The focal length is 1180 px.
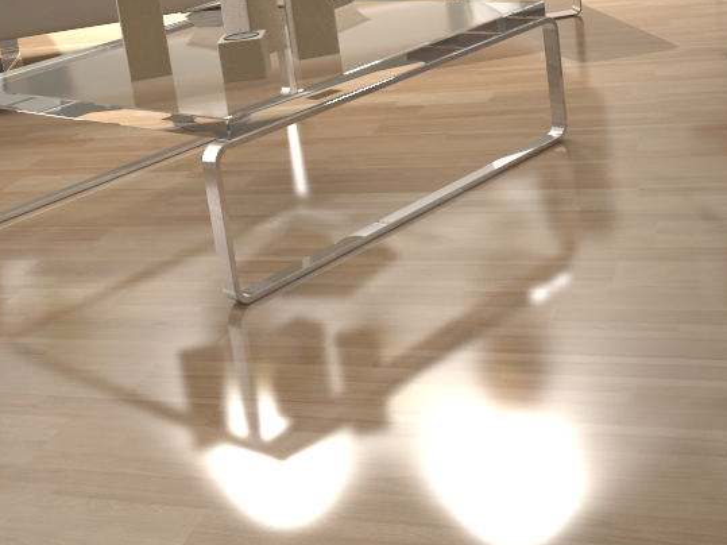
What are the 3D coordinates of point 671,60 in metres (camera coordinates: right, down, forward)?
(0.65, -0.45, 2.50)

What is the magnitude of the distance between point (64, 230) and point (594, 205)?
855 mm

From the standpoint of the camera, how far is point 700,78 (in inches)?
91.8

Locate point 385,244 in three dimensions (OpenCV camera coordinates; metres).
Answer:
(0.03, -0.04, 1.72)

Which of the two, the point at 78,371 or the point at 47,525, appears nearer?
the point at 47,525

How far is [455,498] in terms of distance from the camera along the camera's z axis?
1.12m

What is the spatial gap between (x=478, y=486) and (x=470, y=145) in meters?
1.07

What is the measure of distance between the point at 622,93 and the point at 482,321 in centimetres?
101

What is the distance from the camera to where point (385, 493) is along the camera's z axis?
1.14 m

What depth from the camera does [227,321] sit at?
5.03 ft

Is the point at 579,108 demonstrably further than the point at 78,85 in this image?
Yes

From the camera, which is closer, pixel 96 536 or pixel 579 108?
pixel 96 536

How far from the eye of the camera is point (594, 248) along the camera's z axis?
5.29 ft

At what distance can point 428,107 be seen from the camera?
7.85 ft

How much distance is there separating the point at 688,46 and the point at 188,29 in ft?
3.68

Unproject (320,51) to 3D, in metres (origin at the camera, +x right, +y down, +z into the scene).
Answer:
(-0.06, -0.33, 1.77)

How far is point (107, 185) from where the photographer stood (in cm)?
216

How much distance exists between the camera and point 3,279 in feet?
5.80

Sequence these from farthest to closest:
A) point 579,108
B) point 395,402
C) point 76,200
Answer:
point 579,108 > point 76,200 > point 395,402

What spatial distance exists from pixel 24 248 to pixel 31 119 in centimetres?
95

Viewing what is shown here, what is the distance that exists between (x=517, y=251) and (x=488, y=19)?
447 mm

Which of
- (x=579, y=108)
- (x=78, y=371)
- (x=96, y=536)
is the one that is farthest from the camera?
(x=579, y=108)

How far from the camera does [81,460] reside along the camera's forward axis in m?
1.25
